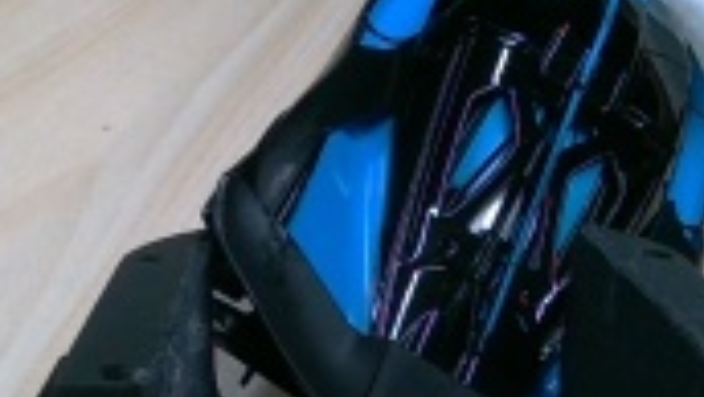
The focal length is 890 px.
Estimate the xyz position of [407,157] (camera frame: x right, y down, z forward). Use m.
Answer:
(0.006, -0.004, 0.100)

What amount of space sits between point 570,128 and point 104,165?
0.321ft

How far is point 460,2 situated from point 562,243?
0.037 m

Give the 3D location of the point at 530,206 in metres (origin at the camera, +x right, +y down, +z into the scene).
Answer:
(0.020, 0.001, 0.101)

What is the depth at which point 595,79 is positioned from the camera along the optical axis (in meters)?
0.111

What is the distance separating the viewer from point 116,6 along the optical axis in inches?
8.05

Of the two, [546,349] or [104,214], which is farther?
[104,214]

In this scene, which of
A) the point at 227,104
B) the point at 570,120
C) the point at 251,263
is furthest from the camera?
the point at 227,104

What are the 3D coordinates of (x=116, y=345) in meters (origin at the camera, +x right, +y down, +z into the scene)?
(-0.019, 0.012, 0.072)

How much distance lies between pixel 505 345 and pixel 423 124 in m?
0.027

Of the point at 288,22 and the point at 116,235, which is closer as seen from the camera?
the point at 116,235

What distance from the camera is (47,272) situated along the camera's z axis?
153 mm

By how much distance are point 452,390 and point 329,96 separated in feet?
0.119

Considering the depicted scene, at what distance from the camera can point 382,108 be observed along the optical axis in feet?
0.335

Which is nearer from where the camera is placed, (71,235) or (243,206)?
(243,206)

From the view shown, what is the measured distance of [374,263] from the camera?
9.2 cm

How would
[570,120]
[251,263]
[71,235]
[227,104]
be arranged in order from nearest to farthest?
[251,263], [570,120], [71,235], [227,104]

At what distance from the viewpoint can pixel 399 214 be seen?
0.096 metres

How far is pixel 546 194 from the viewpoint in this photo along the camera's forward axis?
0.334ft

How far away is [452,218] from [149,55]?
0.379 feet

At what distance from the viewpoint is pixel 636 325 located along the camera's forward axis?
0.264ft

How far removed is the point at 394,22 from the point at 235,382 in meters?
0.062

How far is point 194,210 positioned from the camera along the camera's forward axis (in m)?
0.164
